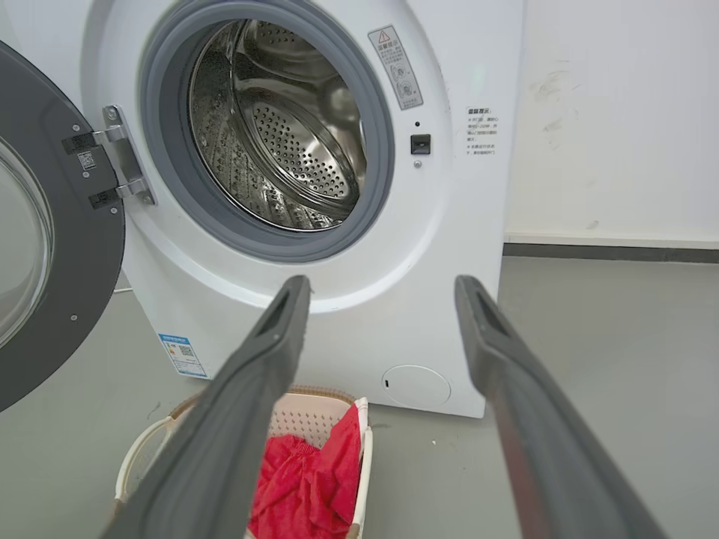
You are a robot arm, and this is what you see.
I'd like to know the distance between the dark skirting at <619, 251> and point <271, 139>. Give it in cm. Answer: 94.5 cm
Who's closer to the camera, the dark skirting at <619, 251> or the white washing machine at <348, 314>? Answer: the white washing machine
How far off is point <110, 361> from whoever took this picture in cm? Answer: 89.6 cm
